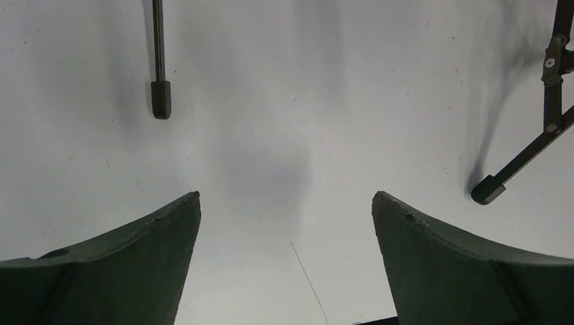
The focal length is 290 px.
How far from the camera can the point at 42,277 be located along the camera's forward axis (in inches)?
2.16

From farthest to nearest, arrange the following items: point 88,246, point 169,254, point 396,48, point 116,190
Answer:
1. point 396,48
2. point 116,190
3. point 169,254
4. point 88,246

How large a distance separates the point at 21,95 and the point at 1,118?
17 millimetres

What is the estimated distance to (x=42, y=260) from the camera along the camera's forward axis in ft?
0.22

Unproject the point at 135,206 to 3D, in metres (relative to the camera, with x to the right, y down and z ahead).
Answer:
(-0.095, 0.027, 0.179)

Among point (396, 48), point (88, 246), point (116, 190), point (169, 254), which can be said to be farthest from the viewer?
point (396, 48)

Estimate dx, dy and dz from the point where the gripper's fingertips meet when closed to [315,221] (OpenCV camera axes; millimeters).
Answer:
(20, 22, 54)

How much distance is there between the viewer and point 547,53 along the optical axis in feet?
0.69

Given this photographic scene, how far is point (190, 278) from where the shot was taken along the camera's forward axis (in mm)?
192

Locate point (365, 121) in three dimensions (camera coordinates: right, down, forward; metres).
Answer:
(0.053, -0.029, 0.202)

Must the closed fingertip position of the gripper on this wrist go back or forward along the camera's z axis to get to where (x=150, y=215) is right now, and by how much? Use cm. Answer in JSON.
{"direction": "back", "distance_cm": 4.0}

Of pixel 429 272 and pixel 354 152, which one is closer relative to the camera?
pixel 429 272

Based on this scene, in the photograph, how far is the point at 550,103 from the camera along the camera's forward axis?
19.8 cm

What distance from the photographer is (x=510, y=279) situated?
0.06m

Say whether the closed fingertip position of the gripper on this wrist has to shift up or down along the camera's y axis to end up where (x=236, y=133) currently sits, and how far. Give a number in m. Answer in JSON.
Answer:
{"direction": "up", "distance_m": 0.038}

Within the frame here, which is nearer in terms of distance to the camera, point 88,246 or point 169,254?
point 88,246

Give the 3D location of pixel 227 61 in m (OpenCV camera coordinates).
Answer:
(-0.038, -0.062, 0.179)

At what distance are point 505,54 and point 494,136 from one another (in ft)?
0.20

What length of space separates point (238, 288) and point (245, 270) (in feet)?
0.04

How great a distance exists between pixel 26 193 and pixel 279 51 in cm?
17.2

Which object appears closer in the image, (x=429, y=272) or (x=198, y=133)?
(x=429, y=272)

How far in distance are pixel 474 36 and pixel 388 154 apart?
10.7 centimetres

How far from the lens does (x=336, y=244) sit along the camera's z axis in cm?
20.9

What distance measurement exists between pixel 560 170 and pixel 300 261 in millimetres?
229

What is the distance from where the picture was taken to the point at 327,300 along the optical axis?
0.21 metres

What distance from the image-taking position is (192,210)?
0.453ft

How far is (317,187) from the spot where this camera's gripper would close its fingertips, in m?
0.06
